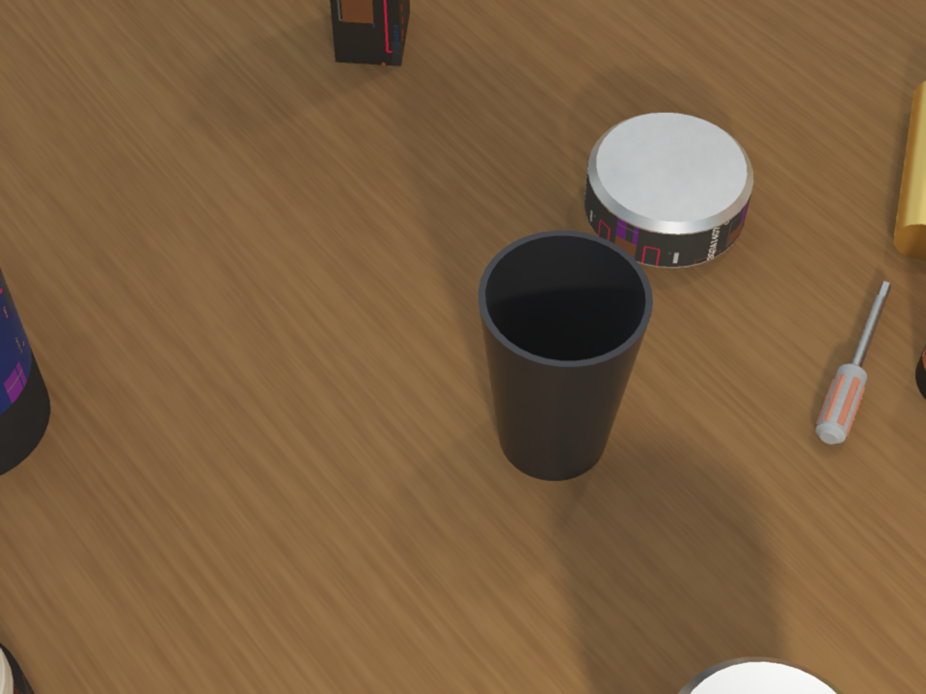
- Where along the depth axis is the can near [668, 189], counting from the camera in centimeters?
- Depth: 75.7cm.
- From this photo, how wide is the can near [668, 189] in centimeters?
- Maybe 8.2cm.
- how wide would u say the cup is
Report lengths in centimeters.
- The cup: about 6.8cm.
